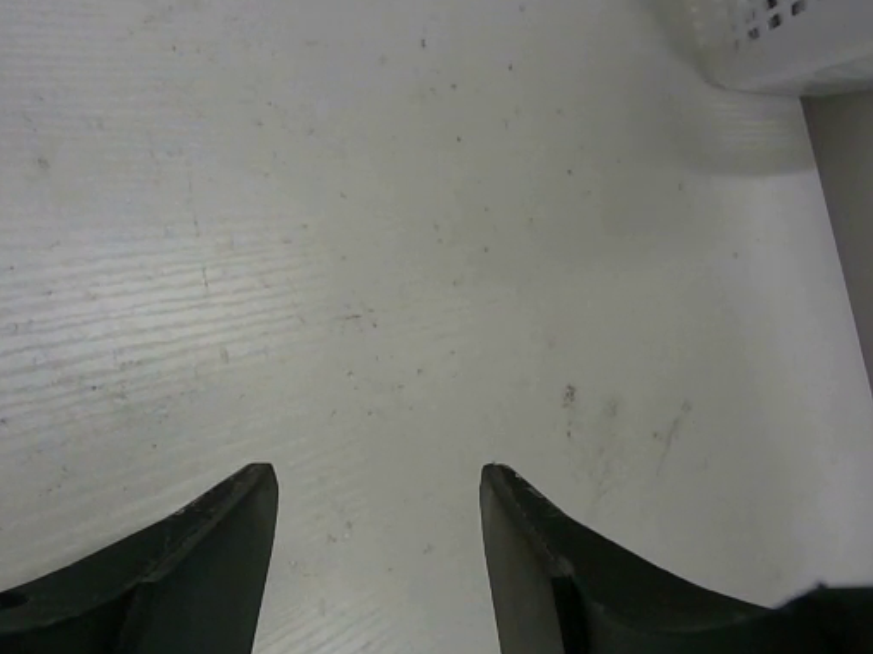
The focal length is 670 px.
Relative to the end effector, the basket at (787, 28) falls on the right.
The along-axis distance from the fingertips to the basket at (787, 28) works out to 12.8 inches.
